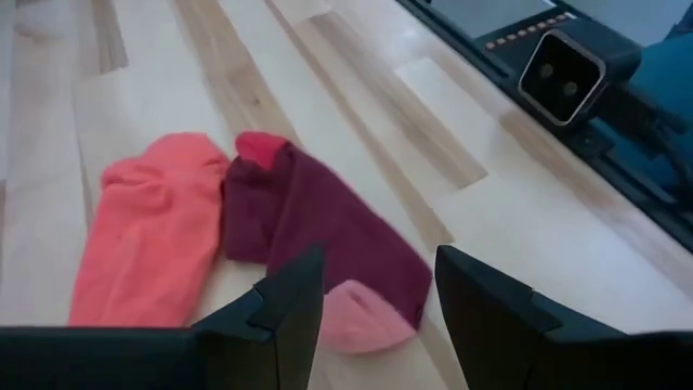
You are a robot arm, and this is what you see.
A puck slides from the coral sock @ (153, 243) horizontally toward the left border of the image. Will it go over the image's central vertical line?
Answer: no
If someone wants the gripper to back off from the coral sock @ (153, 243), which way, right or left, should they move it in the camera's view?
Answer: right
